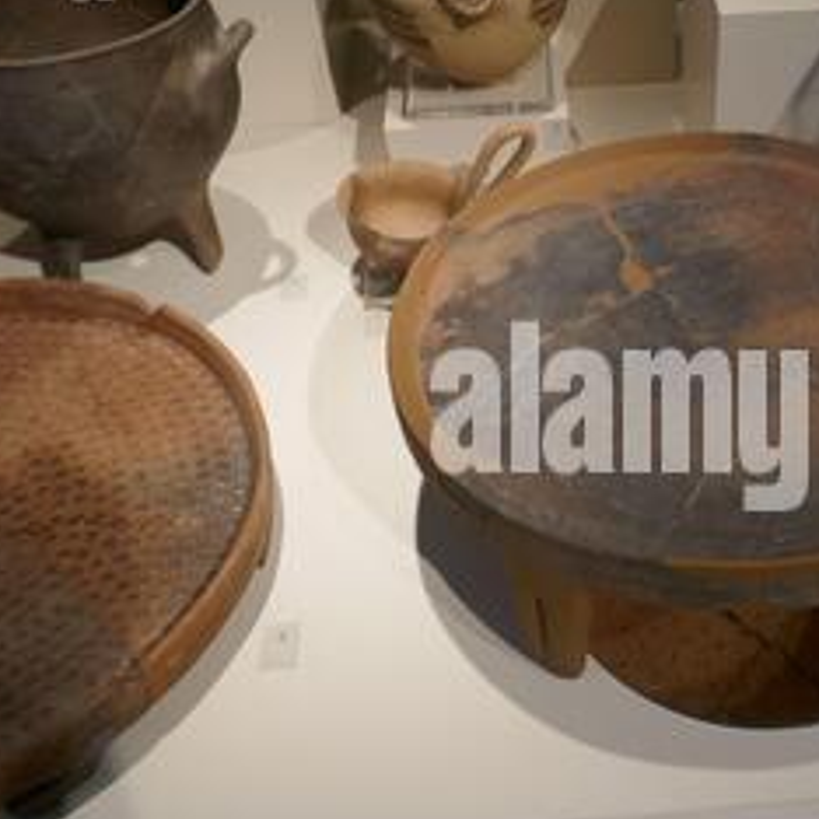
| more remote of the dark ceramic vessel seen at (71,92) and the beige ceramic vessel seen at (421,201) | The beige ceramic vessel. |
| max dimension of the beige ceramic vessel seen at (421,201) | 138 mm. |
